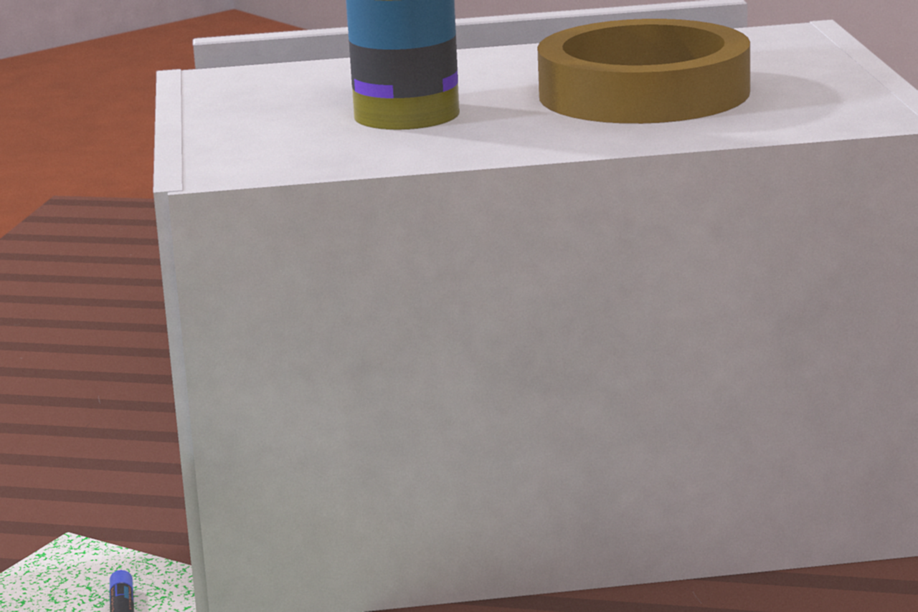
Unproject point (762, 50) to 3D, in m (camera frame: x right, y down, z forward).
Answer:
(0.152, -0.128, 1.104)

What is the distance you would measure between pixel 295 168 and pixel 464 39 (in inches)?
12.45

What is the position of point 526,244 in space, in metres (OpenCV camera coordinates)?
(0.029, -0.027, 0.956)

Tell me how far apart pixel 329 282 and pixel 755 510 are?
22.9 centimetres

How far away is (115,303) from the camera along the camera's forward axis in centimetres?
140.3

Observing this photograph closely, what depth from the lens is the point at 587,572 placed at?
1.02m

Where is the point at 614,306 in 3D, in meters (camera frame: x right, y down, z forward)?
(0.069, 0.000, 0.972)

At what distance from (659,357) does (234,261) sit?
0.639 feet

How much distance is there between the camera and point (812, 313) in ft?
3.23

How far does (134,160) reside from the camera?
154.22 inches

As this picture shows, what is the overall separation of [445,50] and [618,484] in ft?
0.70

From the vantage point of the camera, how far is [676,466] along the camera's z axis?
1003 mm

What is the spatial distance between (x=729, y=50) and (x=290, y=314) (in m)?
0.24

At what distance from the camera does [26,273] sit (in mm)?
1464

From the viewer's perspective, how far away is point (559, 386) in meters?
0.98

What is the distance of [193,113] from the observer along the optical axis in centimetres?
104.5

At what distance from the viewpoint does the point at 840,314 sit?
0.99m

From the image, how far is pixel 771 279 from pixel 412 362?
0.536 ft
